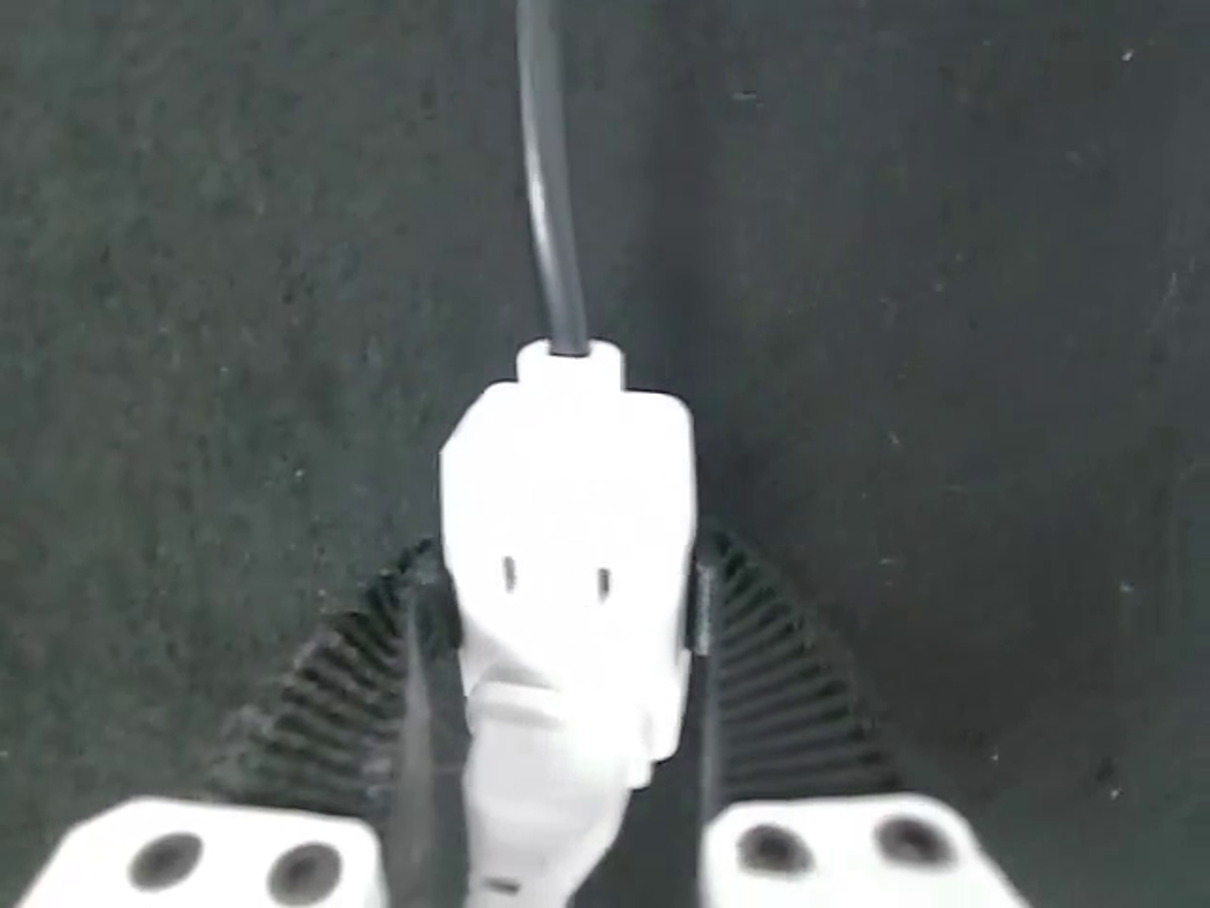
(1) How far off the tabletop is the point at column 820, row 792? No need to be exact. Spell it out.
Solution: Two inches
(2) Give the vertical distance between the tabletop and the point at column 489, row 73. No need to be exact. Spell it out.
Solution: Zero inches
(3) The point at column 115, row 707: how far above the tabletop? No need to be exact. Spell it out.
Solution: Zero inches
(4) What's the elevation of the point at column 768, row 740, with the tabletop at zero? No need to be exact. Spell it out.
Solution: Two inches
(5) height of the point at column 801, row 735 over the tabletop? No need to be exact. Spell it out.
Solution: Two inches
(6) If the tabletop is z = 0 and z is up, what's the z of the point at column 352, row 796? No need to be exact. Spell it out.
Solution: Two inches
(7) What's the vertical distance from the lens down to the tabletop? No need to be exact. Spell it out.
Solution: Five inches
